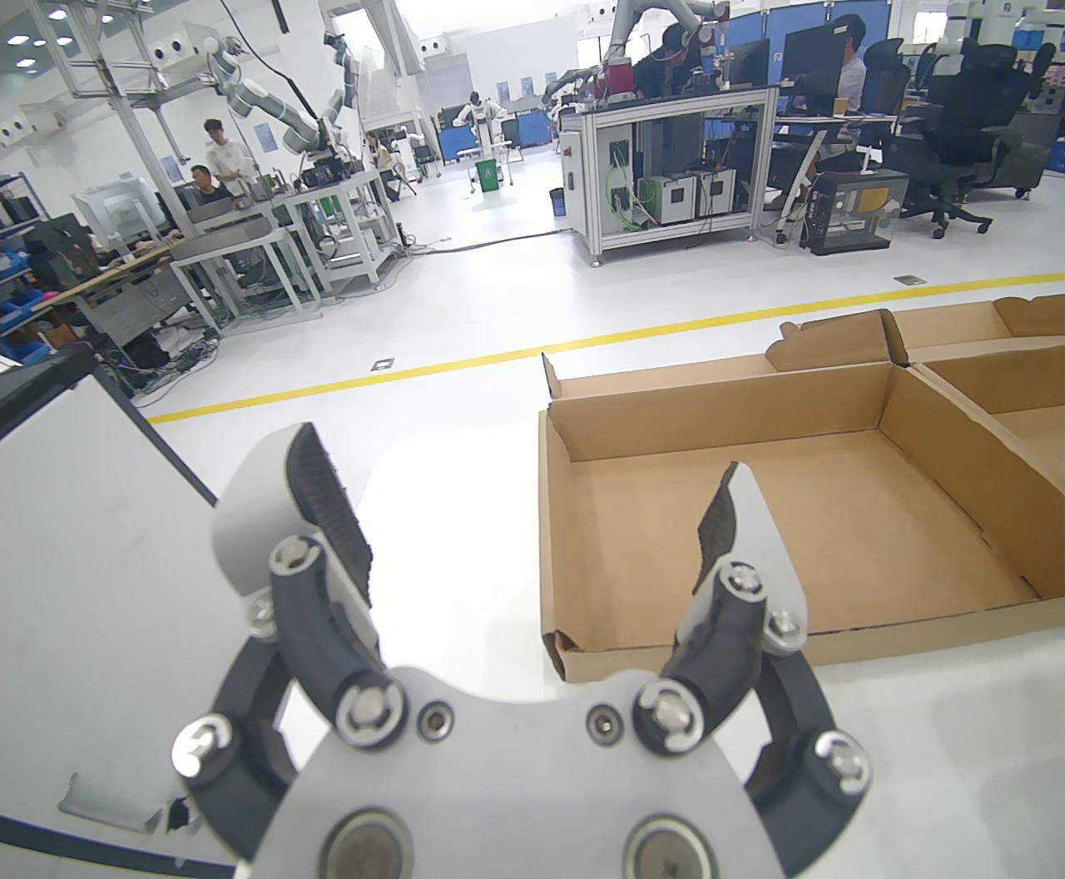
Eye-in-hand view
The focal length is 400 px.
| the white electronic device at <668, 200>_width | 38.0 cm |
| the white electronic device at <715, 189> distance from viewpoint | 269.7 cm |
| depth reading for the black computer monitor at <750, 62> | 251.5 cm |
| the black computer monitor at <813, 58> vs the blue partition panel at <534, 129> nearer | the black computer monitor |
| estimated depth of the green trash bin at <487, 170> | 536.4 cm |
